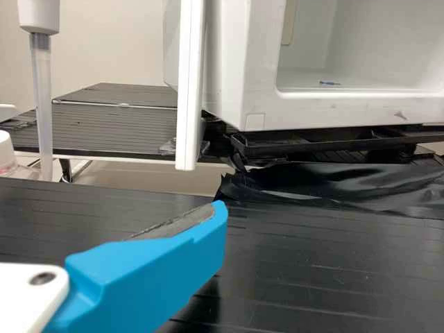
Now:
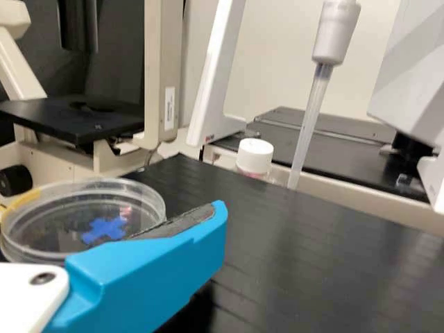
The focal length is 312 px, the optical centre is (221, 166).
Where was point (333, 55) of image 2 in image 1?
[40, 23]
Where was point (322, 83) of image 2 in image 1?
[43, 56]
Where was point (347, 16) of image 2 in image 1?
out of view
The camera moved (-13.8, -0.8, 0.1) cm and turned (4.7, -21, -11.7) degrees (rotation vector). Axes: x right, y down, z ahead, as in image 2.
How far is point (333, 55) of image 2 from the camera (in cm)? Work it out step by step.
Match in image 1: (40, 23)
Lens distortion: small
Without the rotation = (40, 23) rotated by (-4.7, 21, 11.7) degrees = (198, 48)
Shift in x = 198 − 333 = -135 px
Pixels from centre = 198 − 221 = -23 px
Depth = (focal length × move right − pixels from centre × move ahead) ÷ shift = (312 × (-13.8) − (-23) × 0.1) ÷ (-135) = (-4305.6 − (-2.3)) ÷ (-135) = -4303.3 ÷ (-135) = 31.9 cm
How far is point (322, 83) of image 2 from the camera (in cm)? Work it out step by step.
Match in image 1: (43, 56)
Lens distortion: small
Without the rotation = (43, 56) rotated by (-4.7, 21, 11.7) degrees = (194, 76)
Shift in x = 194 − 322 = -128 px
Pixels from centre = 194 − 221 = -27 px
Depth = (focal length × move right − pixels from centre × move ahead) ÷ shift = (312 × (-13.8) − (-27) × 0.1) ÷ (-128) = (-4305.6 − (-2.7)) ÷ (-128) = -4302.9 ÷ (-128) = 33.6 cm
